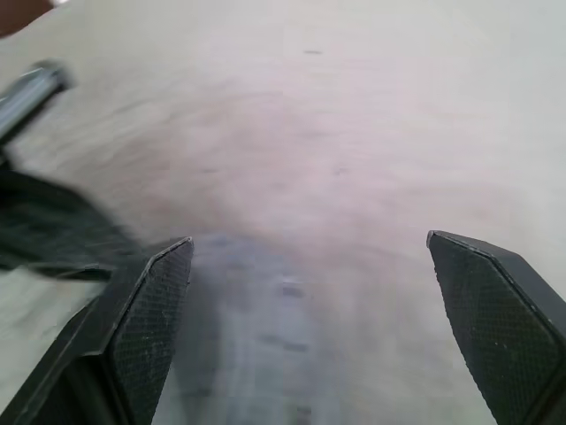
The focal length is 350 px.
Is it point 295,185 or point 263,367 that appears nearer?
point 263,367

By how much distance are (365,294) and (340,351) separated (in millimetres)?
23

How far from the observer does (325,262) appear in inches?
5.70

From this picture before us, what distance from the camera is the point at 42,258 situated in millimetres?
117

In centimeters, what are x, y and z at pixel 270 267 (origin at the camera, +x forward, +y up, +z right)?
(15.1, -2.4, -0.3)

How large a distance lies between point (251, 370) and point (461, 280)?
78mm

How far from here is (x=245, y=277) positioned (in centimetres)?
15.0

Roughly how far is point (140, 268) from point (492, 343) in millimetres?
75

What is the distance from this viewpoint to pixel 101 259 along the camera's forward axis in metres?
0.12

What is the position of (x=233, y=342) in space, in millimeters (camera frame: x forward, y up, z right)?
(131, -49, -17)

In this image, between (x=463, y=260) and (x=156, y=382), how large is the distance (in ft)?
0.24

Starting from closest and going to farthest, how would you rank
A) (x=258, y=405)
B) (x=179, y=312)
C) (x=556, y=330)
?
(x=556, y=330), (x=179, y=312), (x=258, y=405)

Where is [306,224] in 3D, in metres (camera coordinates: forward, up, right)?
(0.163, -0.006, 0.013)

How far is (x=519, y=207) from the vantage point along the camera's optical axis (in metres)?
0.14

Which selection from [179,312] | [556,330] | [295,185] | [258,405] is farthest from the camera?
[295,185]

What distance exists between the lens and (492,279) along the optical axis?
2.82 inches

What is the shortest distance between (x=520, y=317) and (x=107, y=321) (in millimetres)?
75

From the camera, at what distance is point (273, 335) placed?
129 millimetres

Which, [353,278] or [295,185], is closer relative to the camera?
[353,278]

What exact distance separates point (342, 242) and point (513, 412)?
3.55 inches

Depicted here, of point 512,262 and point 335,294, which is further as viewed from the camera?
point 335,294

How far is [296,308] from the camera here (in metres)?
0.13

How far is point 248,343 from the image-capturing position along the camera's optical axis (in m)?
0.13
